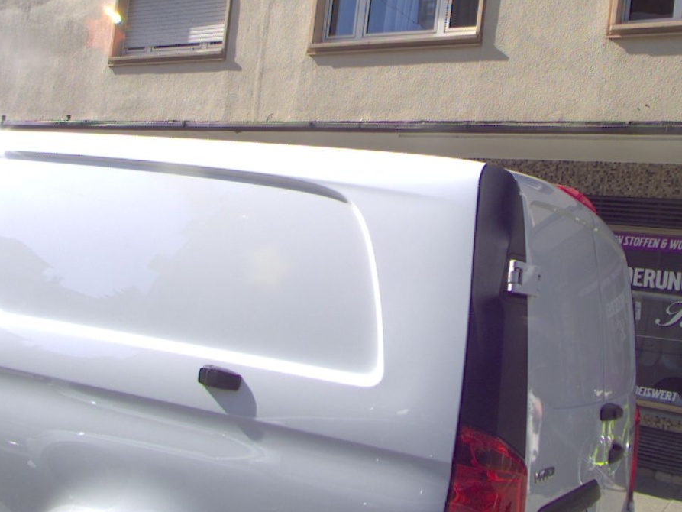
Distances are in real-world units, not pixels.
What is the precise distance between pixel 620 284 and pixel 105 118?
10.4 m

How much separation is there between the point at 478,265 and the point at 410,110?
728 centimetres

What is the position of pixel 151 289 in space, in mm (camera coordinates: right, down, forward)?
(-546, 92, 2185)

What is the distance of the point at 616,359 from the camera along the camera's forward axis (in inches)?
84.7

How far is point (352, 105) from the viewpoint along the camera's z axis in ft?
29.9

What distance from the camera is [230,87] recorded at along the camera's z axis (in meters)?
10.2

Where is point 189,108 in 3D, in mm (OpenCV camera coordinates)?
(-2102, -1965, 10563)

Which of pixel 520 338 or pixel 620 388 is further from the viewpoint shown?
pixel 620 388

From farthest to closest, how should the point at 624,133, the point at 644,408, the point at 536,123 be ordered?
the point at 536,123 → the point at 624,133 → the point at 644,408

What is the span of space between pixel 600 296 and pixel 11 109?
498 inches

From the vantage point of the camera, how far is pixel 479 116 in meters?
8.24

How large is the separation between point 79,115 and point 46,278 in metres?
10.1

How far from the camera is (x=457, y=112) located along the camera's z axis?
331 inches

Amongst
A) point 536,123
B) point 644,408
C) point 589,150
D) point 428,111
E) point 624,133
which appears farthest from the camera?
point 428,111

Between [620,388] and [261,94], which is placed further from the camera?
[261,94]

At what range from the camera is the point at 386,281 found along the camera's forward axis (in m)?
1.72

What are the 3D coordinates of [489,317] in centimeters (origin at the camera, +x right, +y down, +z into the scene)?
(33, 13, 167)

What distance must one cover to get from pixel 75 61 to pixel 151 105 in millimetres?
1909

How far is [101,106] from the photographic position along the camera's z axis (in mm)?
11578

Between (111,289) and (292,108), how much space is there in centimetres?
760

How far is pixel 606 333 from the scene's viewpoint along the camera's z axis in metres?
2.05

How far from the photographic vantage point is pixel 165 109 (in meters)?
10.8
